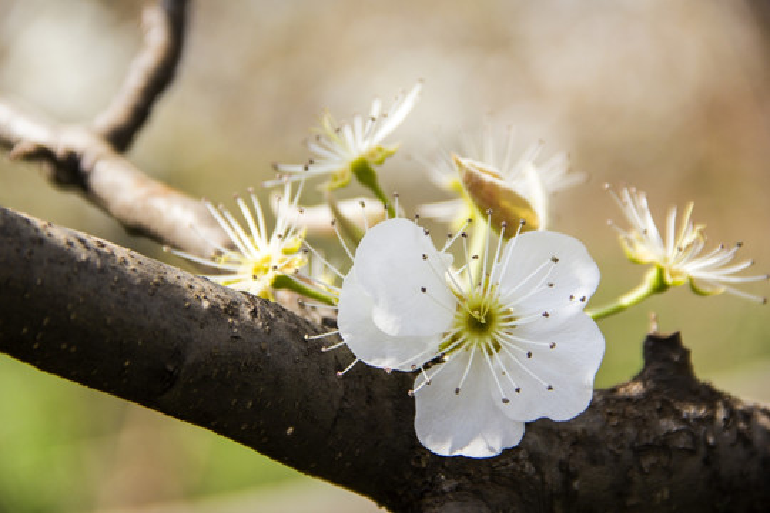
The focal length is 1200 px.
Of the green stem at pixel [633, 295] and the open blossom at pixel [475, 332], the one in front from the camera's view is the open blossom.
The longest visible dimension of the cluster of white flower is 6.8 cm.
In the real world, the longest dimension of the white petal at pixel [405, 280] is about 1.5 cm.
Seen from the camera, the stamen at pixel [494, 375] lies at a depth of 14.4 cm.
